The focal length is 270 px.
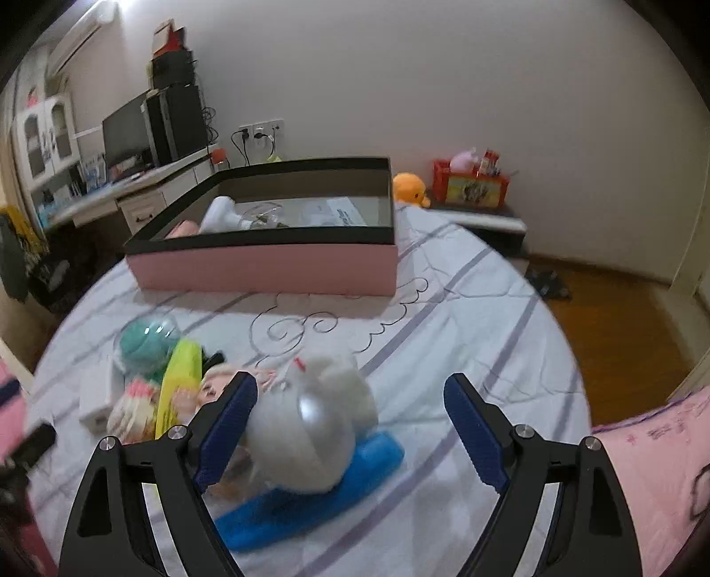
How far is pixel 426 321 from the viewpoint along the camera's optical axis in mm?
188

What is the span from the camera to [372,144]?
3.719ft

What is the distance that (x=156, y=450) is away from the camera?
57mm

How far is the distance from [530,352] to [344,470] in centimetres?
14.6

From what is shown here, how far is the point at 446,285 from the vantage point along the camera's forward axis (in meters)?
0.216

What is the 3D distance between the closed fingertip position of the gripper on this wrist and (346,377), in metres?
0.010

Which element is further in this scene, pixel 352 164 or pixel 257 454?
pixel 352 164

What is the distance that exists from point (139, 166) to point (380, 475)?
178.1 cm

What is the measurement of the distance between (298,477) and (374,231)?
15.2 centimetres

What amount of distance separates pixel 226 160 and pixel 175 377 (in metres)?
1.394

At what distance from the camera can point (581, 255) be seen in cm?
132.6

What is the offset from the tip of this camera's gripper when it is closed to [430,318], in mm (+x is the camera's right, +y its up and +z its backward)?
(57, 26, -60)

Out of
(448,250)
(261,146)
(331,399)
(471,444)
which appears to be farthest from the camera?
(261,146)

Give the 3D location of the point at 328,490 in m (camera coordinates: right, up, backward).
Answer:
(-0.009, -0.078, -0.096)

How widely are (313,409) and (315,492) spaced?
0.129 ft

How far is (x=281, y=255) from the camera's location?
0.654 ft

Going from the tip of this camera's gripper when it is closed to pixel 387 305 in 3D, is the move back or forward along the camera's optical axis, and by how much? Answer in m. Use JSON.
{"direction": "forward", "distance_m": 0.075}

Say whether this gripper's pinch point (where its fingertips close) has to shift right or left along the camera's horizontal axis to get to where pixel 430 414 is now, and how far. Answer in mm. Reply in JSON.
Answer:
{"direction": "right", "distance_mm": 43}

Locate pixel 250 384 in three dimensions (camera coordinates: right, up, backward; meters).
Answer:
(-0.040, -0.033, -0.104)

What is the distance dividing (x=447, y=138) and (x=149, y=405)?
139.3cm

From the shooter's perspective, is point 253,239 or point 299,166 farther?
point 299,166

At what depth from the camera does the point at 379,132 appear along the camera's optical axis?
3.583 ft

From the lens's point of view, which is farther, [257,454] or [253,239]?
[253,239]

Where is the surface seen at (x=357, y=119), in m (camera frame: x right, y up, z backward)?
(0.039, 0.853, -1.057)

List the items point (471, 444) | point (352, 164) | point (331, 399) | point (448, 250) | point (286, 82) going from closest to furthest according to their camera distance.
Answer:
point (471, 444) → point (331, 399) → point (448, 250) → point (352, 164) → point (286, 82)

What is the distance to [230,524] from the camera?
0.284ft

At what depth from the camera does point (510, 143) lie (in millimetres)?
1008
